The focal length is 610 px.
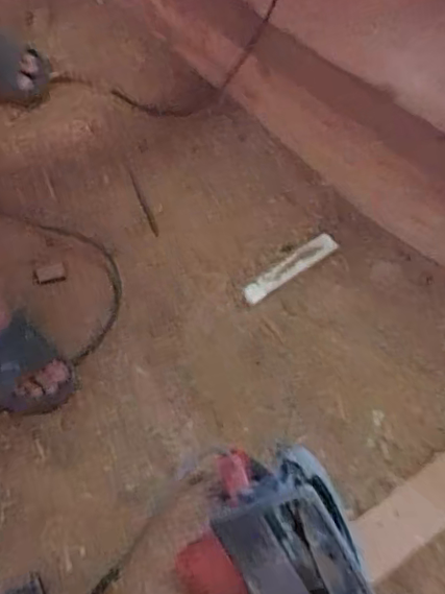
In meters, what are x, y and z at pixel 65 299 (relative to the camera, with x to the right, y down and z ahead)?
(-0.258, 0.003, 0.992)

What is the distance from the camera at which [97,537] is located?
85.3cm

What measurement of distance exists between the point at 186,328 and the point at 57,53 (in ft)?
2.033

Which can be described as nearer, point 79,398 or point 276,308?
point 79,398

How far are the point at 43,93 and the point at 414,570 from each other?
1.027 metres

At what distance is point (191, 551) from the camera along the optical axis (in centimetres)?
81.5

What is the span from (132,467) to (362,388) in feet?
1.233

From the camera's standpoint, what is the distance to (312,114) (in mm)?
1050

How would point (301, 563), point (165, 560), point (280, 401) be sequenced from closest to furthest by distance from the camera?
point (301, 563) → point (165, 560) → point (280, 401)

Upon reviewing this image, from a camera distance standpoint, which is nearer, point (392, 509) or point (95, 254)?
point (392, 509)

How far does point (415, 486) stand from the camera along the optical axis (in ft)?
2.889

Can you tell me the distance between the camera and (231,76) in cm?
106.6

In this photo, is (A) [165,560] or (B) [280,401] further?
(B) [280,401]

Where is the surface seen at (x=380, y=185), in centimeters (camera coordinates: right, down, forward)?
(27.2, -19.3, 107.7)

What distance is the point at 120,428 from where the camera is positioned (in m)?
0.925

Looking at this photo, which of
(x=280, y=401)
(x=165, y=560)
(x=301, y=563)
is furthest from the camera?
(x=280, y=401)

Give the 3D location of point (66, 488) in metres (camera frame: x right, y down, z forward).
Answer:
(-0.222, 0.270, 0.868)

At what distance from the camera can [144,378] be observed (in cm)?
96.6

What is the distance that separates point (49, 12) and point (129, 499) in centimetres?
94.8

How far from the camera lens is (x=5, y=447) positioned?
0.872m

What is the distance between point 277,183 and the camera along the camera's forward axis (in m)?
1.094

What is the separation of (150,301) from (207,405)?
0.199 meters

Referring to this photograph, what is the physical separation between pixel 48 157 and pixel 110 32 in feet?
0.929
